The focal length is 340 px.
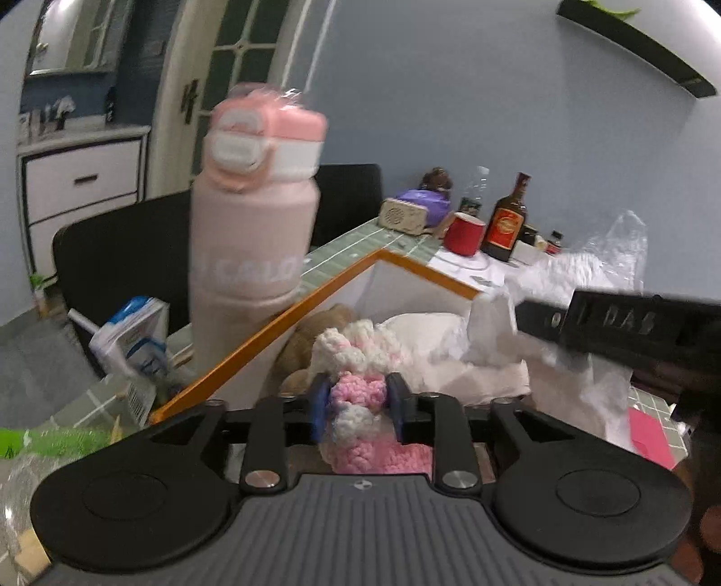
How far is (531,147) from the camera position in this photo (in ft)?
2.741

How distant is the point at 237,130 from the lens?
13.2 cm

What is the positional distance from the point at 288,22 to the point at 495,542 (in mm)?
1400

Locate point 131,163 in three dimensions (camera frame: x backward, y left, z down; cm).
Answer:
(-129.0, 115.5, -69.0)

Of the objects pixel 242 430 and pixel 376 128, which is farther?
pixel 376 128

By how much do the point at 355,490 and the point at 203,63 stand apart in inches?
72.47

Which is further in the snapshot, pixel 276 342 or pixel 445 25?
pixel 445 25

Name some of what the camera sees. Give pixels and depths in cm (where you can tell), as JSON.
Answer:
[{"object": "orange-rimmed box", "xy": [289, 324], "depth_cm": 20.5}, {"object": "tall pink bottle", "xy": [252, 235], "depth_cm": 16.4}, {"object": "milk carton", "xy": [134, 342], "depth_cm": 18.8}, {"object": "cloth", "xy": [496, 324]}, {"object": "brown plush", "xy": [315, 334]}]

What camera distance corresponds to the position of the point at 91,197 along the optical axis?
1.140 metres

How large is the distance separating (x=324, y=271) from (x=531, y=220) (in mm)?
735

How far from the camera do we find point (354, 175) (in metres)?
0.799

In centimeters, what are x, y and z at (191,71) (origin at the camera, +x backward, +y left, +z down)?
(-123.2, 85.7, -115.0)

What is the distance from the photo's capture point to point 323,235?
0.694 metres

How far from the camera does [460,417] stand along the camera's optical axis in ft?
0.285

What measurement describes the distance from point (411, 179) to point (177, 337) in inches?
35.00

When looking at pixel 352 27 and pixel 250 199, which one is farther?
pixel 352 27

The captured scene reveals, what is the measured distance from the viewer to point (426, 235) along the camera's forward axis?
846 mm

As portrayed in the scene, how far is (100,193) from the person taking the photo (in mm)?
1190
